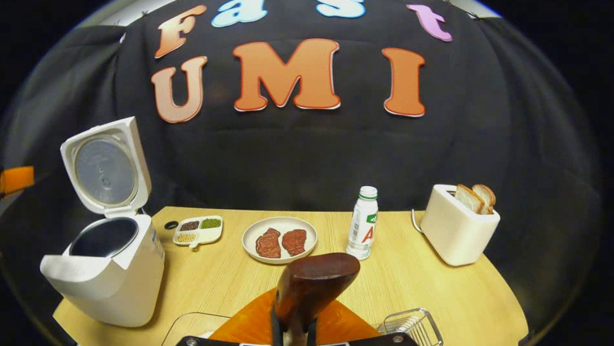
What depth would a depth sensor at the camera report for the wooden table at (406,270)?
1: 16in 2: 8in
1
How far is the dark wooden spoon at (315,283) from where the picture was taken?
1: 3in 2: 4in
1
How much distance separates the camera from the white bottle at (364,222)?
1: 10in 2: 32in 3: 6in 4: 18in
4
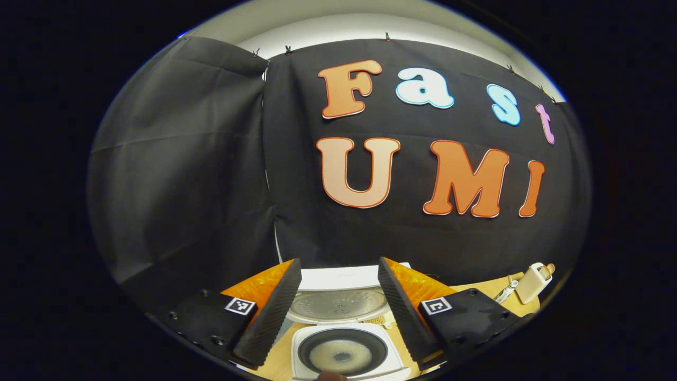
What depth would a depth sensor at the camera report for pixel (360,237)?
1: 14in 2: 54in 3: 28in
3
How far is pixel (219,206) from where the picture was taken?
1: 34in 2: 21in
2
How much distance separates the camera from pixel (396,154)?
1: 11in 2: 22in
2
